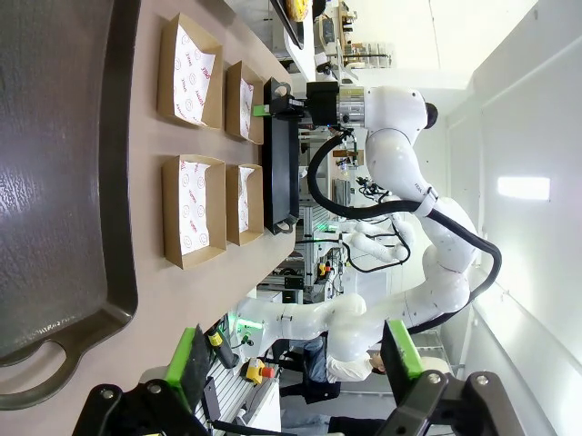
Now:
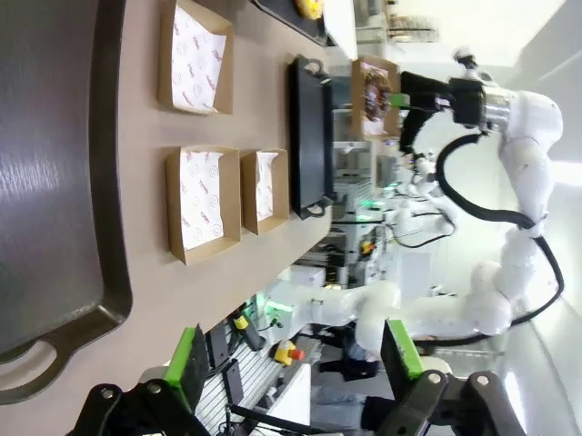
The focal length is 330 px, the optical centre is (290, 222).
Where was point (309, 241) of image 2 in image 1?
[279, 255]
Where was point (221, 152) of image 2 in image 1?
[208, 163]
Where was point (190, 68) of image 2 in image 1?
[183, 83]
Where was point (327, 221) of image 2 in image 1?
[293, 238]
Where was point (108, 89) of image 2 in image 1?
[123, 92]
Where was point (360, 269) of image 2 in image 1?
[316, 293]
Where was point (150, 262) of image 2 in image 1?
[148, 267]
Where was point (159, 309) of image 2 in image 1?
[155, 314]
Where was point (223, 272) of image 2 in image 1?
[209, 281]
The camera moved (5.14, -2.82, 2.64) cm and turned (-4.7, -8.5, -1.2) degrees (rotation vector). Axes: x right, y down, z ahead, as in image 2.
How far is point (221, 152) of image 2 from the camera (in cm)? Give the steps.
Same point in image 1: (208, 163)
Lens distortion: small
Corrected for the turn = (208, 163) rotated by (4.7, 8.5, 1.2) degrees = (259, 135)
Parallax in x = 259 - 221 = 38 px
Pixels from centre = 259 - 290 = -31 px
Depth = (focal length * move right - pixels from centre * move ahead) / parallax = (330 * 5.14 - (-31) * 2.64) / 38 = (1696.2 - (-81.84)) / 38 = 1778.04 / 38 = 46.8 cm
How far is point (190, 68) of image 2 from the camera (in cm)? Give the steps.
Same point in image 1: (183, 83)
Lens distortion: too large to triangulate
Estimated depth: about 39.9 cm
